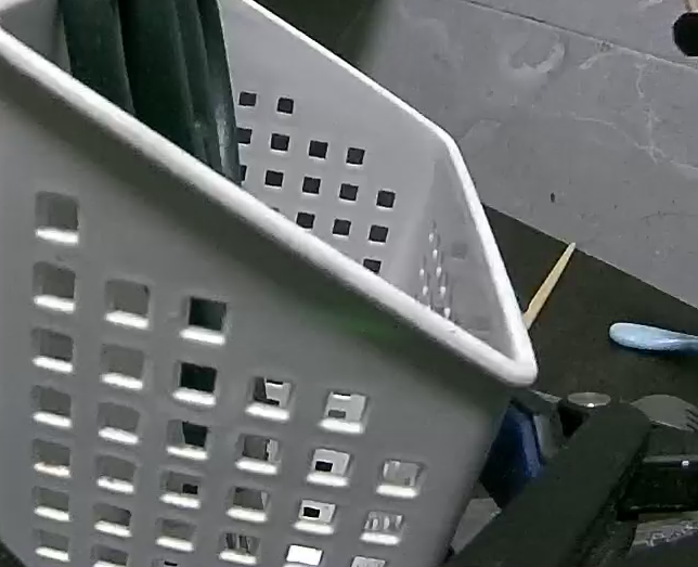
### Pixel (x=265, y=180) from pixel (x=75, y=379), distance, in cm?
10.2

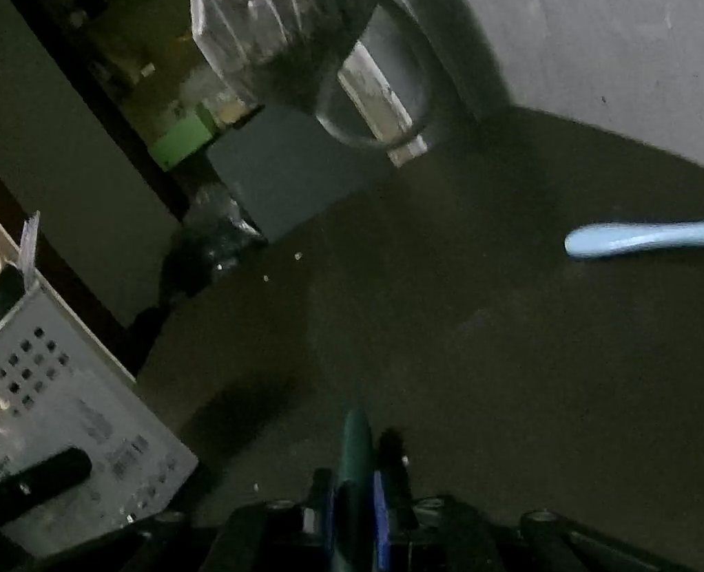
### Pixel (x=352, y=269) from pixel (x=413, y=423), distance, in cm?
20.1

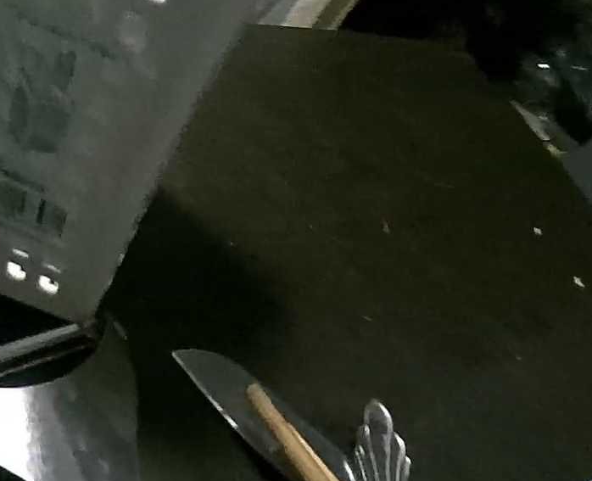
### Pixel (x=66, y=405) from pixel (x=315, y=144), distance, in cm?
17.4

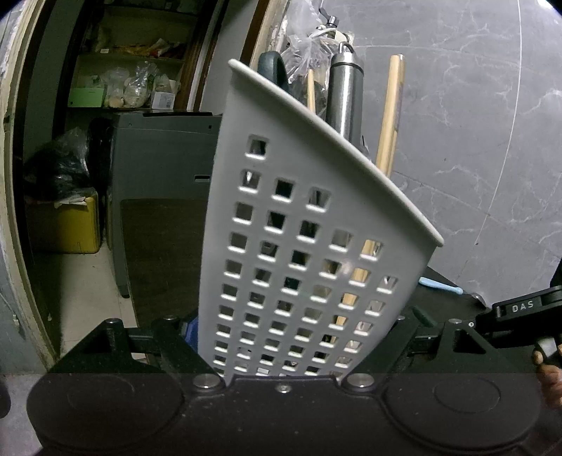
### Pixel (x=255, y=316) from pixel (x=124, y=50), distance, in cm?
208.6

